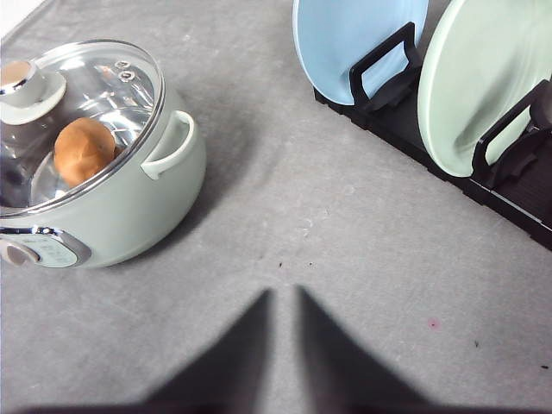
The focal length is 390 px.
Question: Quick one: the point at (467, 326) or the point at (216, 253), which is farther out from the camera? Answer in a sentence.
Answer: Measured from the camera, the farther of the point at (216, 253) and the point at (467, 326) is the point at (216, 253).

Question: The point at (268, 175): less than 200 millimeters from camera?
Answer: no

Question: Need depth of the point at (357, 90) from the camera. Answer in a sentence.
Answer: The estimated depth of the point at (357, 90) from the camera is 467 millimeters.

Question: Checking: how far is the point at (243, 69) from my camera right now? Answer in a sentence.
Answer: Judging by eye, the point at (243, 69) is 605 millimeters from the camera.

Question: How far is the point at (216, 253) away from the point at (528, 290)? Answer in a sentence.
Answer: As the crow flies, the point at (216, 253) to the point at (528, 290) is 311 millimeters.

Question: Give me the direct distance from the point at (268, 175) to the point at (243, 69). Answer in a sentence.
Answer: The 3D distance between the point at (268, 175) and the point at (243, 69) comes to 215 millimeters.

Question: what is distance between the point at (467, 326) and the point at (357, 90)
Answer in a sentence.
Answer: The Euclidean distance from the point at (467, 326) to the point at (357, 90) measures 283 millimeters.

Question: depth from camera for the point at (528, 290)
Answer in a sentence.
Answer: The distance between the lens and the point at (528, 290) is 357 millimeters.

